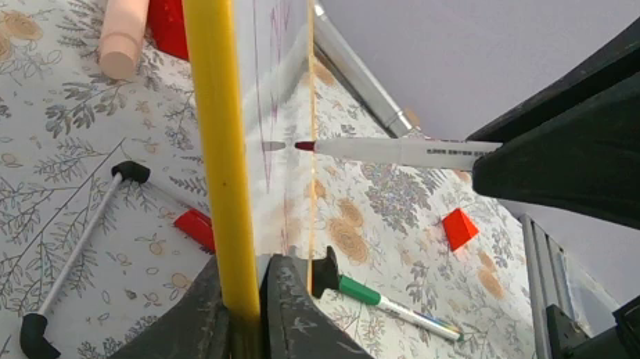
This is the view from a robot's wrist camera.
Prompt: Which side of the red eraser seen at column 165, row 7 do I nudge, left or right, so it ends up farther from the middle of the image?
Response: right

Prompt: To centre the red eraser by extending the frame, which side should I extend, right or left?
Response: left

